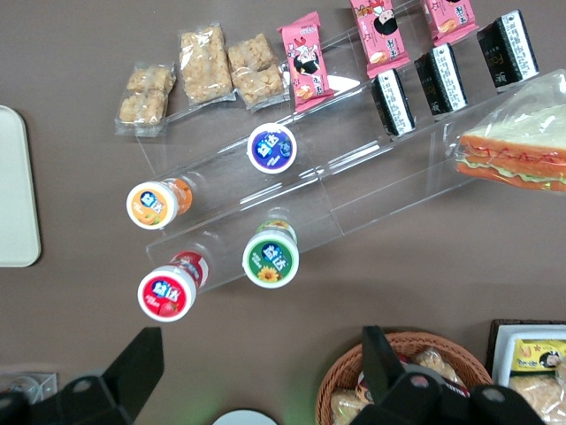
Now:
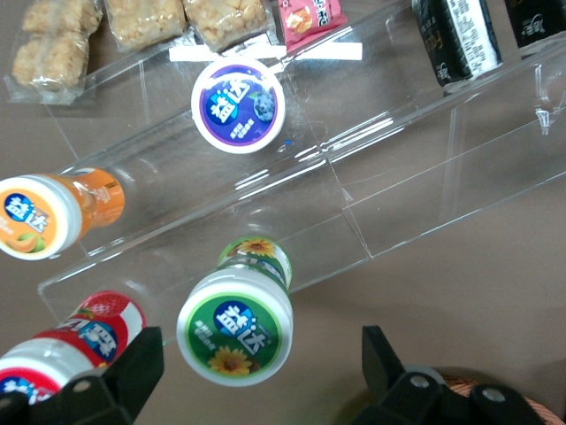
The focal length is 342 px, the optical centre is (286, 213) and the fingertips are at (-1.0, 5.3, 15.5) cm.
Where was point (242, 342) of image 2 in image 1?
[274, 264]
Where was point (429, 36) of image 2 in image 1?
[378, 109]
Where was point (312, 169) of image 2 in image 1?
[310, 183]
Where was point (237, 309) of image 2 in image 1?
[273, 247]
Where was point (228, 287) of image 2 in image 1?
[269, 236]
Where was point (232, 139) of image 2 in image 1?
[268, 165]
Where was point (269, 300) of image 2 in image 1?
[288, 243]
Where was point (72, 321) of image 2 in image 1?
[177, 261]
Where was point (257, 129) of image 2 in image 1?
[281, 161]
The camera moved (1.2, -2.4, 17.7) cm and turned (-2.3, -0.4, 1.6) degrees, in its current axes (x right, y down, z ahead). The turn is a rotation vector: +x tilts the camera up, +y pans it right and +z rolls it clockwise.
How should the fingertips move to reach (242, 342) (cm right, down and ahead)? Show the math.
Match in image 1: (274, 264)
Lens distortion: small
Corrected for the turn = (274, 264) rotated by (2.3, 0.4, -1.6) degrees = (278, 250)
Disparity in y = 250 − 342 = -92 px
Pixels from centre = 250 − 213 = 37 px
Depth = (focal length × move down − pixels from centre × move ahead) ÷ disparity = (342 × (-2.4) − 37 × 17.7) ÷ (-92) = (-820.8 − 654.9) ÷ (-92) = -1475.7 ÷ (-92) = 16.0 cm
Right of the camera = (x − centre x) × depth ÷ focal length = (242 − 286) × 16.0 ÷ 342 = -2.1 cm
Down from the camera = (y − centre y) × depth ÷ focal length = (342 − 213) × 16.0 ÷ 342 = 6.0 cm
From the fingertips = (right, down, depth) − fingertips = (-2.1, 6.0, 16.0) − (-1.0, 5.3, 15.5) = (-1.1, 0.7, 0.5) cm
Would closing now pinch that exact spot? yes
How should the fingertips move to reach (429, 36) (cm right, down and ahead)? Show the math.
Match in image 1: (378, 109)
Lens distortion: small
Corrected for the turn = (378, 109) rotated by (2.3, 0.4, -1.6) degrees = (379, 91)
Disparity in y = 91 − 36 = 55 px
Pixels from centre = 91 − 213 = -122 px
Depth = (focal length × move down − pixels from centre × move ahead) ÷ disparity = (342 × (-2.4) − (-122) × 17.7) ÷ 55 = (-820.8 − (-2159.4)) ÷ 55 = 1338.6 ÷ 55 = 24.3 cm
Right of the camera = (x − centre x) × depth ÷ focal length = (429 − 286) × 24.3 ÷ 342 = 10.2 cm
Down from the camera = (y − centre y) × depth ÷ focal length = (36 − 213) × 24.3 ÷ 342 = -12.6 cm
From the fingertips = (right, down, depth) − fingertips = (10.2, -12.6, 24.3) − (-1.0, 5.3, 15.5) = (11.2, -17.9, 8.8) cm
Would closing now pinch that exact spot? no
